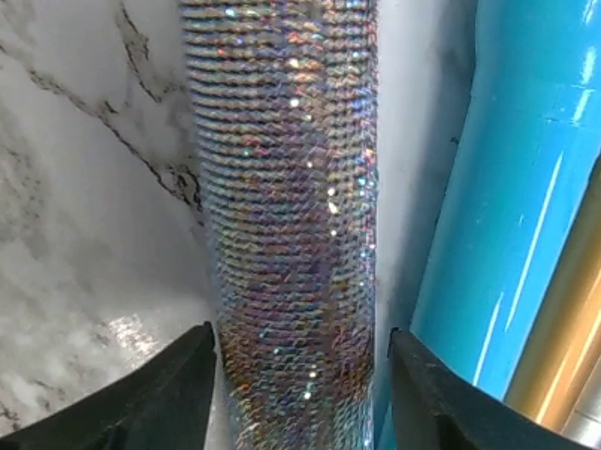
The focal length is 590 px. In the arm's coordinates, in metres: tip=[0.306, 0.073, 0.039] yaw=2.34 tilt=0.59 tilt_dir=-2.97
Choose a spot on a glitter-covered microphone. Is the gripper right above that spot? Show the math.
Glitter-covered microphone: at (286, 277)
Where the gripper would land: (301, 342)
Gap right in the image ~ -0.007 m
Gap up in the image ~ 0.025 m
Image right, in the arm's axes = (cos(yaw), sin(yaw)) = (cos(2.34), sin(2.34)) = (-0.696, 0.718)
Image up, in the arm's axes = (-sin(yaw), cos(yaw)) = (-0.718, -0.696)
Move = gap right * image right + gap up * image up = -0.007 * (-0.696, 0.718) + 0.025 * (-0.718, -0.696) = (-0.013, -0.022) m
Target = tip + move = (0.306, 0.073) + (-0.013, -0.022) = (0.293, 0.051) m
Length of the move = sqrt((-0.013)**2 + (-0.022)**2) = 0.026 m
Lined up (within 0.02 m)? 0.026 >= 0.02, so no
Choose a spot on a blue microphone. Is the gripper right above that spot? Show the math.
Blue microphone: at (549, 157)
Where the gripper would land: (301, 342)
Gap right in the image ~ 0.057 m
Gap up in the image ~ 0.046 m
Image right, in the arm's axes = (cos(yaw), sin(yaw)) = (cos(2.34), sin(2.34)) = (-0.696, 0.718)
Image up, in the arm's axes = (-sin(yaw), cos(yaw)) = (-0.718, -0.696)
Move = gap right * image right + gap up * image up = 0.057 * (-0.696, 0.718) + 0.046 * (-0.718, -0.696) = (-0.073, 0.009) m
Target = tip + move = (0.306, 0.073) + (-0.073, 0.009) = (0.233, 0.082) m
Length of the move = sqrt((-0.073)**2 + 0.009**2) = 0.074 m
Lined up (within 0.02 m)? 0.074 >= 0.02, so no
